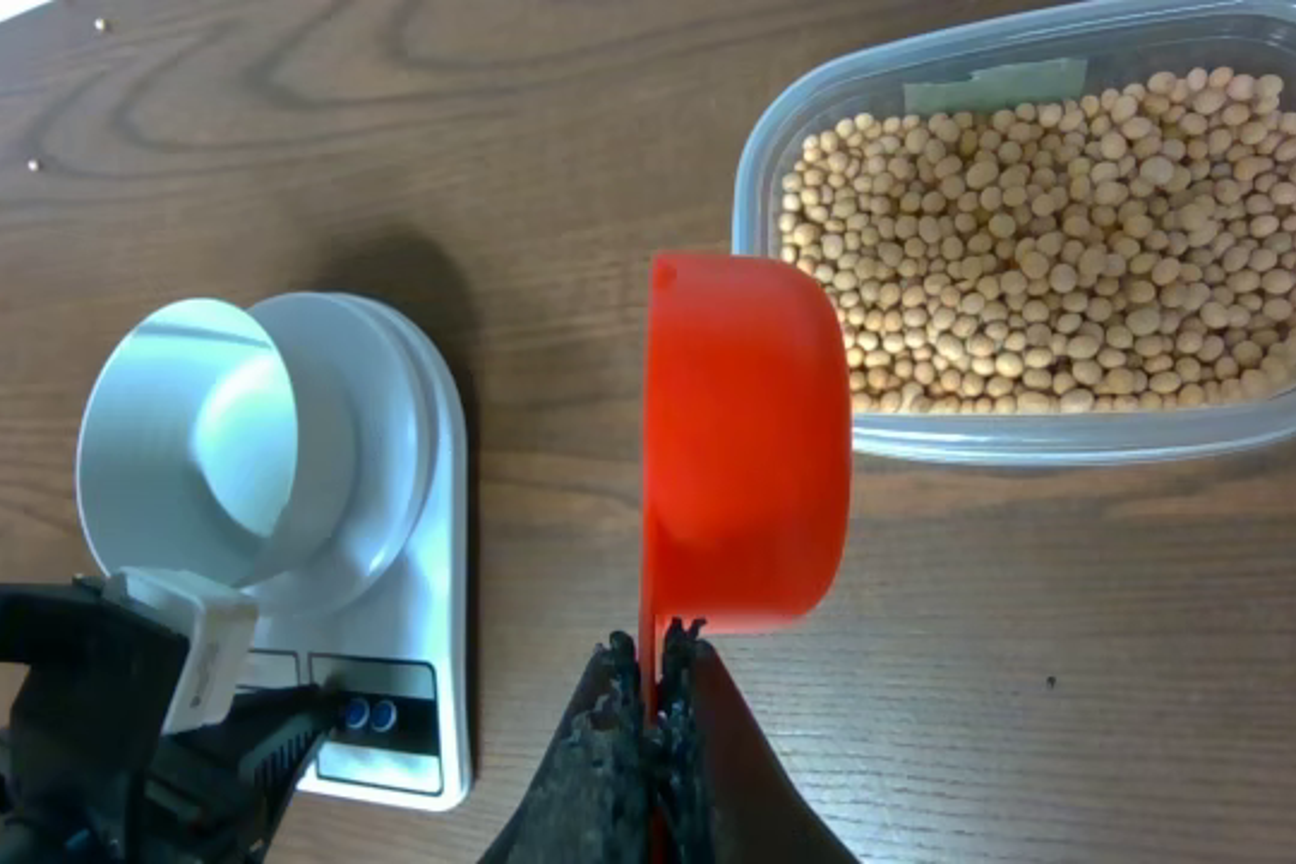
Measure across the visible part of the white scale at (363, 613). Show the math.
Physical span ≈ 21.3 cm
Opposite edges: (355, 298), (355, 798)
Span in pixels = 798 − 298 = 500 px
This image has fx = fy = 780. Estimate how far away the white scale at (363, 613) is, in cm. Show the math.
Depth = focal length × physical span ÷ span in pixels = 780 × 21.3 ÷ 500 = 33.2 cm
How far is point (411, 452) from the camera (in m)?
0.312
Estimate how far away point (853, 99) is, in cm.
23.3
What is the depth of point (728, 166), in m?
0.313
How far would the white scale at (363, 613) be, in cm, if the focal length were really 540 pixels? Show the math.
Depth = focal length × physical span ÷ span in pixels = 540 × 21.3 ÷ 500 = 23.0 cm
